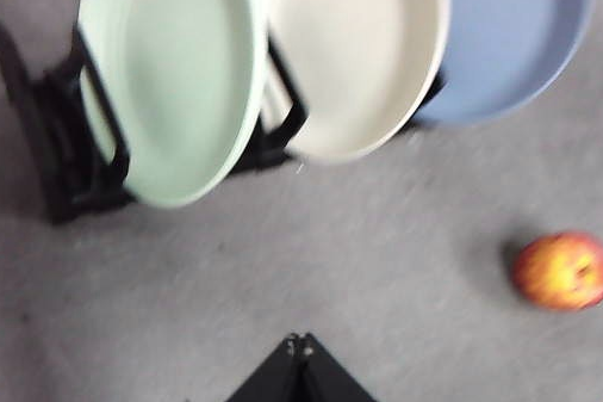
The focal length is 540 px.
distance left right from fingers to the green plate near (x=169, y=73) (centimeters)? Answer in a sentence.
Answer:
The left/right displacement of the green plate near (x=169, y=73) relative to the tool tip is 9.1 centimeters left.
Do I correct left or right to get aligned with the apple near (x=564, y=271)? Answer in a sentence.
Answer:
To grasp the apple near (x=564, y=271), the jaws have to slide right.
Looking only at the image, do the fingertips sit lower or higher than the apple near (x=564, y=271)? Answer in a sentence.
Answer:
The fingertips are lower in the image.
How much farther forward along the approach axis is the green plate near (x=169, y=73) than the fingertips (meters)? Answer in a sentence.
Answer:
The green plate near (x=169, y=73) lies ahead of the gripper tips, along the gripper axis, by 0.290 meters.
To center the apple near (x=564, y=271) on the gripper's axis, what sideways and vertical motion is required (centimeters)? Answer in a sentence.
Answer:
To line the gripper up with the apple near (x=564, y=271) in its own frame, it should move 22.0 centimeters right and 11.1 centimeters down.
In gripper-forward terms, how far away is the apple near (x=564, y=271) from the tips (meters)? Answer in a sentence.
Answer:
The remaining forward travel before the fingers are even with the apple near (x=564, y=271) is 0.313 meters.
